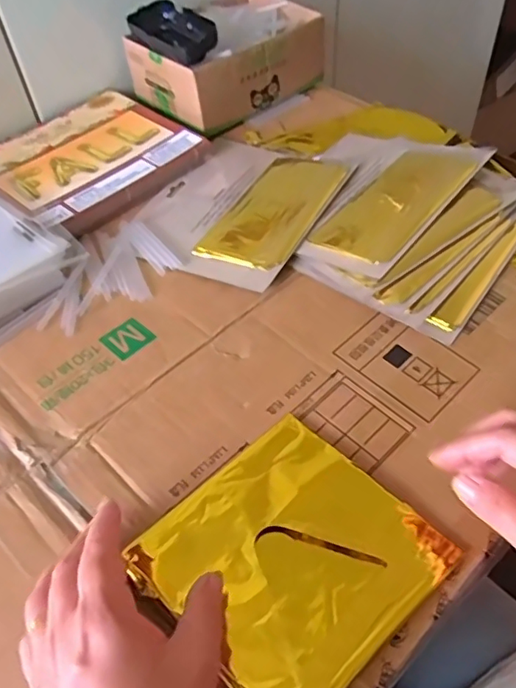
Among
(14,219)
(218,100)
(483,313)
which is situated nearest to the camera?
(483,313)

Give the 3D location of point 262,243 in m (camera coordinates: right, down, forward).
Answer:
(0.004, -0.085, 0.500)

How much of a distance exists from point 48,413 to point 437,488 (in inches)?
10.80

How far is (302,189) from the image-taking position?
0.552 metres

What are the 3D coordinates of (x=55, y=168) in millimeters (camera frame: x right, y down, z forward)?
(-198, -171, 594)

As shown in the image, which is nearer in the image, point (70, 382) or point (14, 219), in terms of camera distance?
point (70, 382)

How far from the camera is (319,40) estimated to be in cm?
66.1

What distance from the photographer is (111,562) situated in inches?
11.06

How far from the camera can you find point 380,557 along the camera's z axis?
33.0 cm

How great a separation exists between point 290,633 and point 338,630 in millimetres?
27

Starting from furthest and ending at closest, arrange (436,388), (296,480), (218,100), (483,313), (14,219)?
(218,100)
(14,219)
(483,313)
(436,388)
(296,480)

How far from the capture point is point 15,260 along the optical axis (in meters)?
0.484

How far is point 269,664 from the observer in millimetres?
289

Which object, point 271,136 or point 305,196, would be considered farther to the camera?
point 271,136

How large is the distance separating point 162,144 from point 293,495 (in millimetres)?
406

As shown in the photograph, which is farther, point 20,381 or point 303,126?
point 303,126

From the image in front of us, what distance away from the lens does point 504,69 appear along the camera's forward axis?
65.68 inches

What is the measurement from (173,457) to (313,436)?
0.314ft

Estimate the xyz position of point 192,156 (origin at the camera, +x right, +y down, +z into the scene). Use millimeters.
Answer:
(-64, -186, 598)

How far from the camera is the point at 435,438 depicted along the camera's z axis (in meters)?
0.386

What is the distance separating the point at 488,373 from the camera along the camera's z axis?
0.419 metres

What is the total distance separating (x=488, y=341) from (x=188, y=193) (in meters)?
0.317

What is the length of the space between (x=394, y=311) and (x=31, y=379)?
0.918ft
